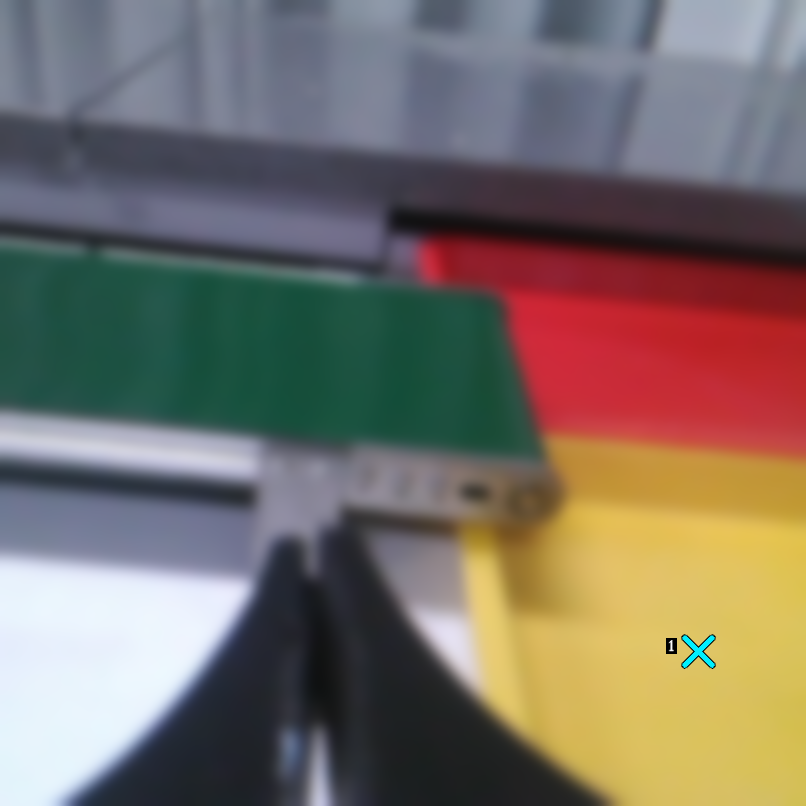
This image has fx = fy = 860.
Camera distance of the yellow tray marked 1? Approx. 33.8 centimetres.
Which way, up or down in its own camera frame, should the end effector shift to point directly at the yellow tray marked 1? Down.
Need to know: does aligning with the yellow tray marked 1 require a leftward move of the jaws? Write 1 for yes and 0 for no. 0
